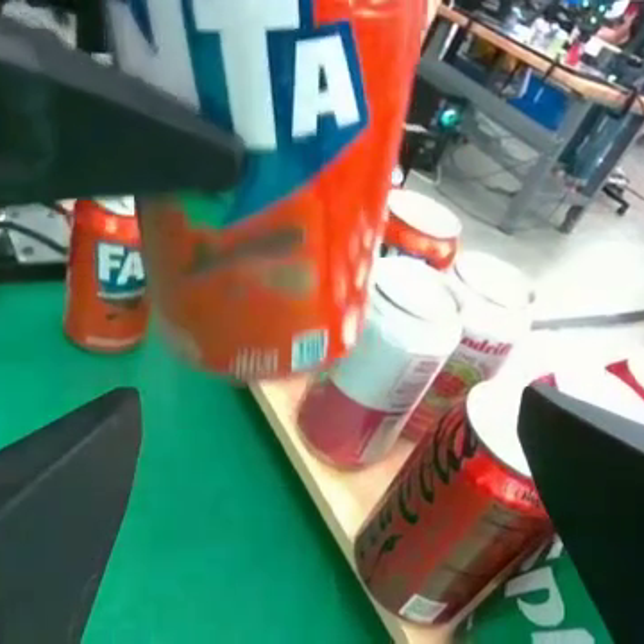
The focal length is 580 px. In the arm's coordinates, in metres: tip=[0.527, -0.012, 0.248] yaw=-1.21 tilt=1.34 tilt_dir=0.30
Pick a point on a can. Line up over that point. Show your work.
Can: at (254, 197)
Where the gripper would land: below the image
Error right in the image ≈ -0.025 m
Error up in the image ≈ 0.027 m
Image right, in the arm's axes = (cos(yaw), sin(yaw)) = (cos(-1.21), sin(-1.21)) = (0.353, -0.936)
Image up, in the arm's axes = (-sin(yaw), cos(yaw)) = (0.936, 0.353)
Move = error right × image right + error up × image up = -0.025 × (0.353, -0.936) + 0.027 × (0.936, 0.353) = (0.016, 0.033) m
New position = tip + move = (0.527, -0.012) + (0.016, 0.033) = (0.543, 0.021) m
Distance to move = √(0.016² + 0.033²) = 0.037 m
Lined up before the move (within 0.02 m)? 0.037 ≥ 0.02, so no
